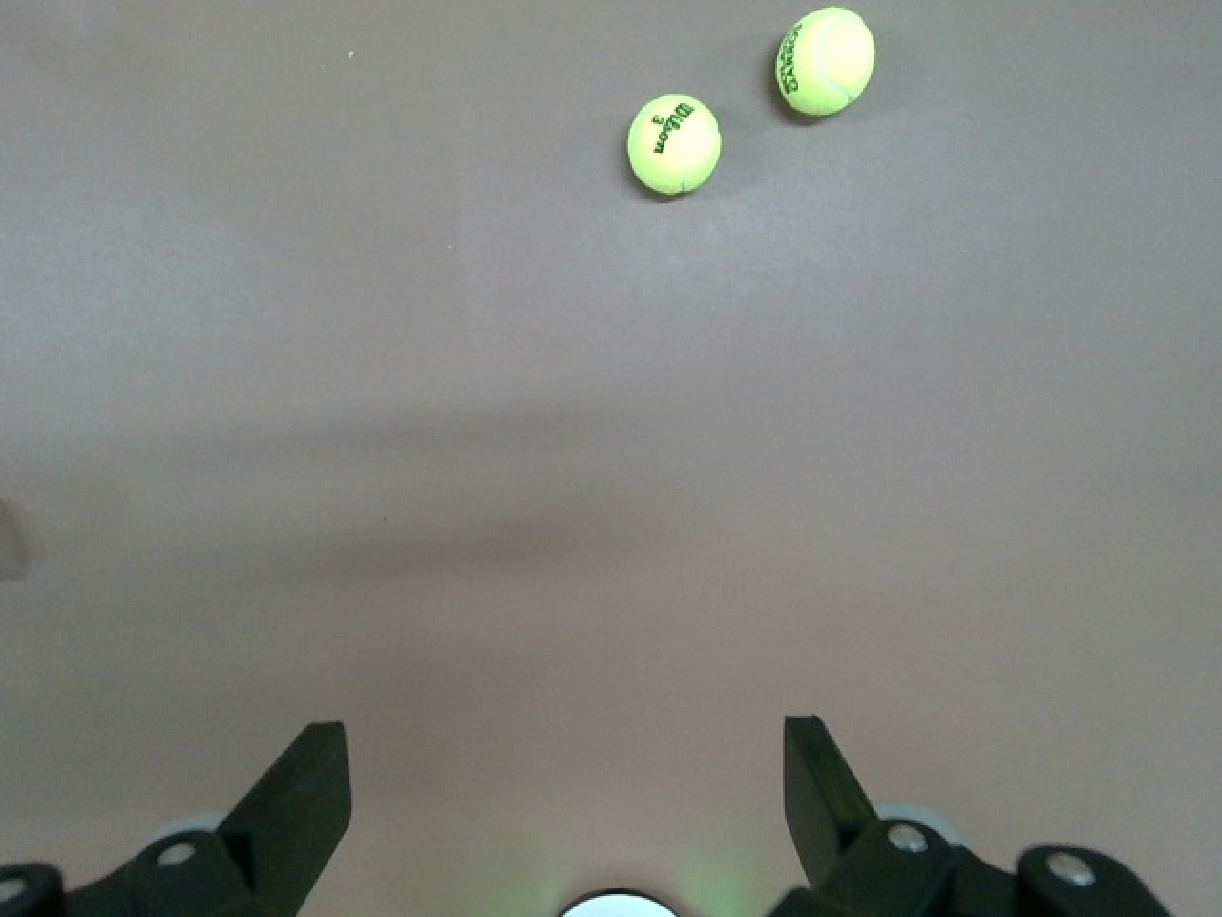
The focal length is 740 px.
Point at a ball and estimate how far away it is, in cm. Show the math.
Pixel: (673, 134)
Endpoints: (674, 94), (674, 193)
Apparent size = 193 - 94 = 99 px
Real size ~ 6.7 cm
Distance from the camera = focal length * real size / apparent size = 740 * 6.7 / 99 = 50.1 cm
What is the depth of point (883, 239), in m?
0.58
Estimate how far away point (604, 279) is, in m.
0.60
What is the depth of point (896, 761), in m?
0.69
